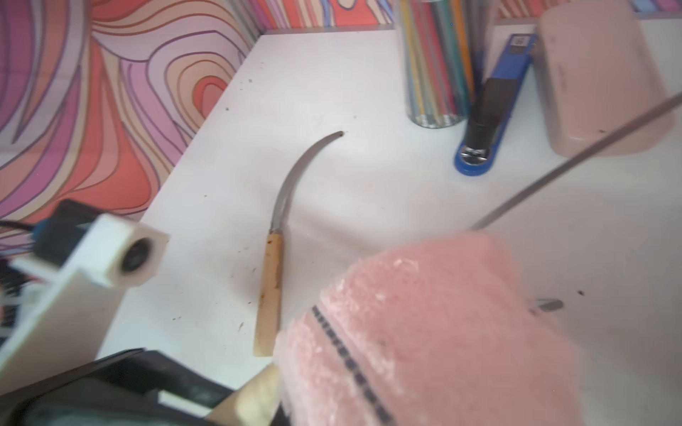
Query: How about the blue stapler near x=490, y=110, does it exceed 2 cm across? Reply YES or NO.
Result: YES
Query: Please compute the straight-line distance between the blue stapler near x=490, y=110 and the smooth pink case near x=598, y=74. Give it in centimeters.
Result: 10.2
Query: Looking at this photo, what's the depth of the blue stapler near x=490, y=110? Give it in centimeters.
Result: 21.7
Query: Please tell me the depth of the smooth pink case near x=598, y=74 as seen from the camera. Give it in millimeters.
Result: 217
